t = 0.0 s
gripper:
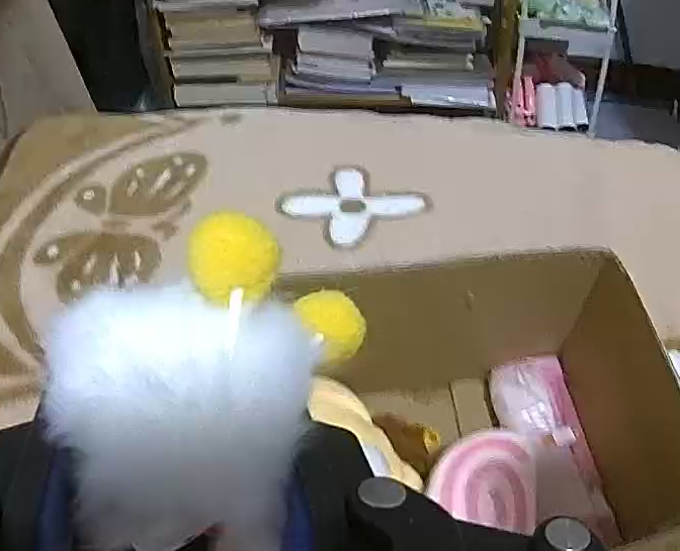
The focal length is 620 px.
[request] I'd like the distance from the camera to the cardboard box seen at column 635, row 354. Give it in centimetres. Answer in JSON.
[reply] {"result_cm": 29}
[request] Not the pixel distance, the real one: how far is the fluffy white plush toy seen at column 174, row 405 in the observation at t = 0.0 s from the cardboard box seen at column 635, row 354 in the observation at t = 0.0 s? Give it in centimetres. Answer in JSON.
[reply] {"result_cm": 26}
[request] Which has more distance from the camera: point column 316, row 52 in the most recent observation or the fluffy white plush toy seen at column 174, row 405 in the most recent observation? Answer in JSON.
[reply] {"result": "point column 316, row 52 in the most recent observation"}
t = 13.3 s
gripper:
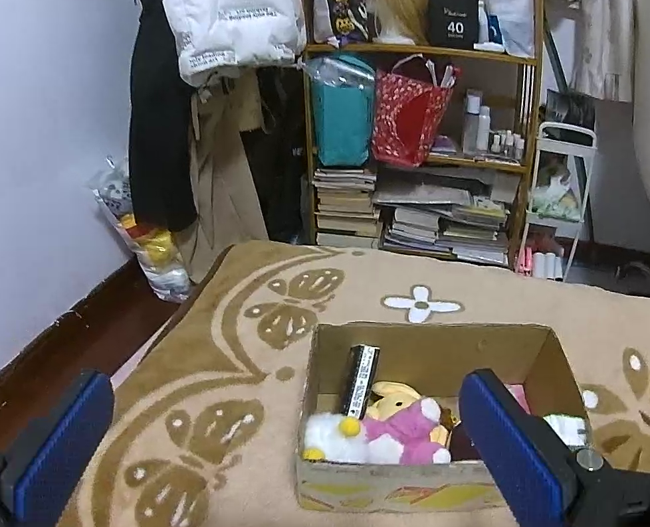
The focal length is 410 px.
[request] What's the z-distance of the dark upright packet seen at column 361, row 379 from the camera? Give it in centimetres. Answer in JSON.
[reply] {"result_cm": 34}
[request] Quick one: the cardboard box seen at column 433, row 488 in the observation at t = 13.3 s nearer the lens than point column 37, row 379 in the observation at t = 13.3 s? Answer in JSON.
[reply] {"result": true}
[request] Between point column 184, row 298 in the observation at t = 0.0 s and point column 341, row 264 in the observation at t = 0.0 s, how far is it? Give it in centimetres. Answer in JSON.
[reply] {"result_cm": 35}
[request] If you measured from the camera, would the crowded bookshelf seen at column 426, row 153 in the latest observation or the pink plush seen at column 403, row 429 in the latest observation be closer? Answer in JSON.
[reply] {"result": "pink plush"}
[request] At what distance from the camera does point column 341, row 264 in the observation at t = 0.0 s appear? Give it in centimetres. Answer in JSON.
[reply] {"result_cm": 44}
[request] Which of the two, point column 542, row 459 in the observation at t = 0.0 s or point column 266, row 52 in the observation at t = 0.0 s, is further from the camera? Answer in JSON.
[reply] {"result": "point column 266, row 52 in the observation at t = 0.0 s"}
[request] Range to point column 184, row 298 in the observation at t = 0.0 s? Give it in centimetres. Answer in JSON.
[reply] {"result_cm": 10}
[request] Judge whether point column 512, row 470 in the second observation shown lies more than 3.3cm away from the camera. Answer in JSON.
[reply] {"result": true}
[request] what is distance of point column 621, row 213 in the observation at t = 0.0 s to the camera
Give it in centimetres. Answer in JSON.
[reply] {"result_cm": 50}
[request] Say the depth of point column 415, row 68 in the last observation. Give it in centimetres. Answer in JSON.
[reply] {"result_cm": 102}
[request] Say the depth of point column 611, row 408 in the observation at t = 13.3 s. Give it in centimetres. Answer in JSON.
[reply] {"result_cm": 40}
